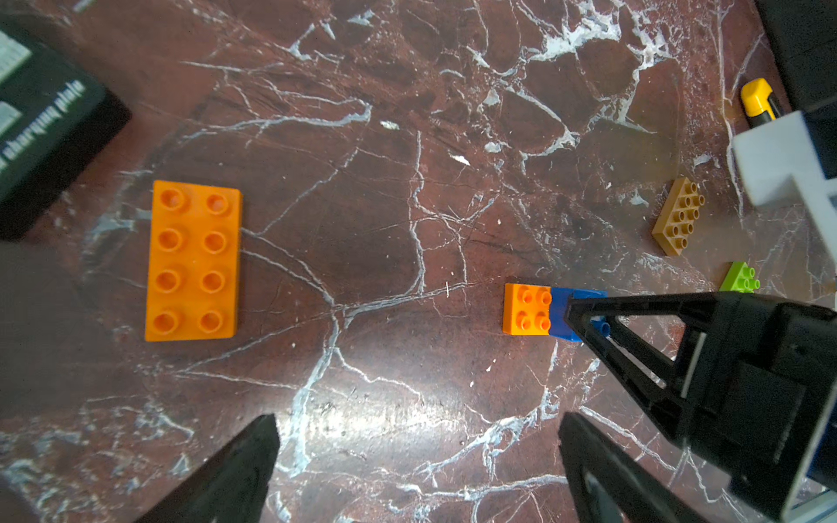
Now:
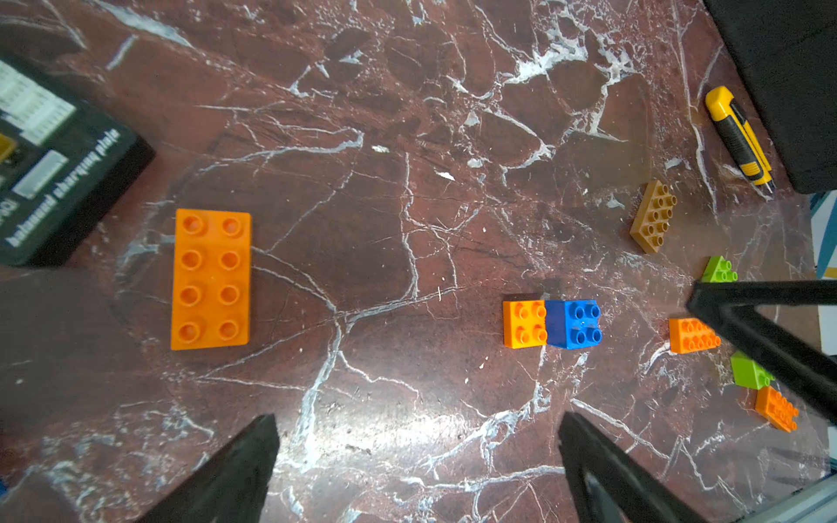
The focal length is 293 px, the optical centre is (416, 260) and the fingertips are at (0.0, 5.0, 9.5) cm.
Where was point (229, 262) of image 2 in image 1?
[213, 245]
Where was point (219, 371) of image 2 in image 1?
[202, 365]
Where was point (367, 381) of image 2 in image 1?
[365, 381]
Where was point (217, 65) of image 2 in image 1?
[206, 15]
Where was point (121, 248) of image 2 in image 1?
[90, 222]
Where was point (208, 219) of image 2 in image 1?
[191, 194]
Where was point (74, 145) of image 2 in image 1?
[29, 97]
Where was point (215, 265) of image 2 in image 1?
[197, 247]
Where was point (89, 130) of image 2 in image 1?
[47, 80]
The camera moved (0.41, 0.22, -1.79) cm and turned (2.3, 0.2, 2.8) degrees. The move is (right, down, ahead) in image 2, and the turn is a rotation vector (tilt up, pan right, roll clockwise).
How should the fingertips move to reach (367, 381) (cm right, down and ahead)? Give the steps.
Match in image 1: (365, 381)
Lens distortion: small
Corrected for the turn = (365, 381) rotated by (-2.3, -0.2, -2.8) degrees = (369, 398)
Parallax in y = 398 - 381 = 17 px
Pixels from centre = 398 - 260 = 138 px
Depth = (focal length * move down - pixels from centre * move ahead) / parallax = (293 * 0.22 - 138 * (-1.79)) / 17 = (64.46 - (-247.02)) / 17 = 311.48 / 17 = 18.3 cm
Right of the camera: about -3.1 cm
Down from the camera: about 7.1 cm
From the fingertips = (right, down, depth) - fingertips = (-3.1, 7.1, 18.3) - (0.0, 5.0, 9.5) = (-3.1, 2.1, 8.8) cm
Between the fingers? no
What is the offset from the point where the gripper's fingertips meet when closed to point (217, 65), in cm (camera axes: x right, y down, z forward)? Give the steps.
Match in image 1: (206, 15)
Lens distortion: small
Corrected for the turn = (206, 15) rotated by (-2.3, -0.2, -2.8) degrees = (200, 44)
Parallax in y = 44 - 65 = -21 px
Pixels from centre = 44 - 260 = -216 px
Depth = (focal length * move down - pixels from centre * move ahead) / parallax = (293 * 0.22 - (-216) * (-1.79)) / (-21) = (64.46 - 386.64) / (-21) = -322.18 / (-21) = 15.3 cm
Right of the camera: about -10.4 cm
Down from the camera: about -9.6 cm
From the fingertips = (right, down, depth) - fingertips = (-10.4, -9.6, 15.3) - (0.0, 5.0, 9.5) = (-10.4, -14.6, 5.8) cm
Between the fingers? no
